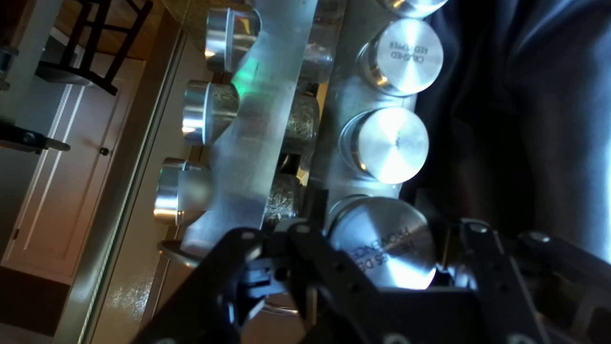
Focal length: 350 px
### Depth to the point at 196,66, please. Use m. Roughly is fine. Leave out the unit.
0.83

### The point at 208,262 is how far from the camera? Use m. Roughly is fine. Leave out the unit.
0.10

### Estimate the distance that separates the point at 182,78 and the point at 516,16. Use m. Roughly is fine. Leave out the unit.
0.71

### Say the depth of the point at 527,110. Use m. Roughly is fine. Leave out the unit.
0.31

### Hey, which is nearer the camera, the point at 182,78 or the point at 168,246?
point at 168,246

